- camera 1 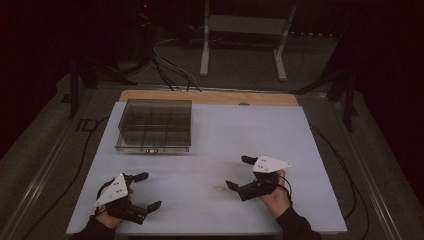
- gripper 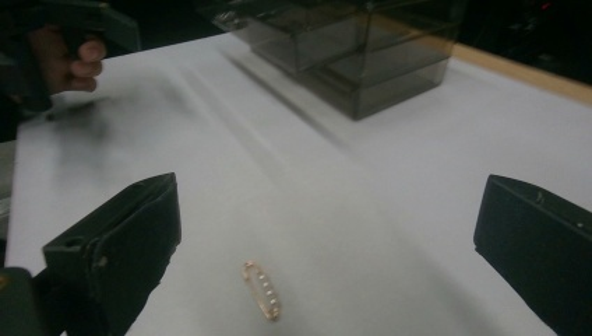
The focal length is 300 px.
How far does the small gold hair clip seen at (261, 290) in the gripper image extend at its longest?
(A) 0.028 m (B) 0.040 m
B
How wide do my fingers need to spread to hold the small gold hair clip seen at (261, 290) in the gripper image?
0.013 m
